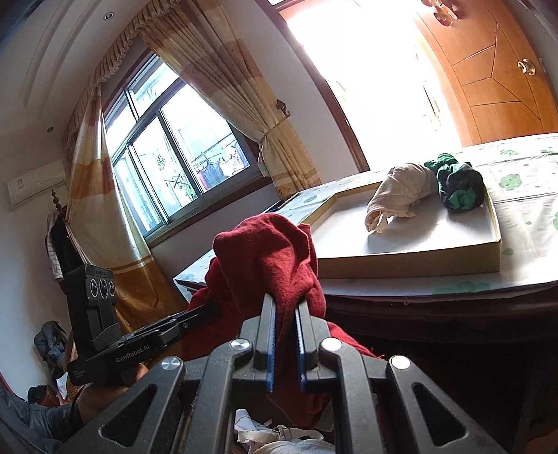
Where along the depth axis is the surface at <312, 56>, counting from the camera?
104.6 centimetres

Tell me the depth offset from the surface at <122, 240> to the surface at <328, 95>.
-52.5 centimetres

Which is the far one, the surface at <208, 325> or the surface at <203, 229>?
The surface at <203, 229>

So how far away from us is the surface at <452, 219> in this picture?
21.9 centimetres

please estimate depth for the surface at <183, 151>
159.8 centimetres

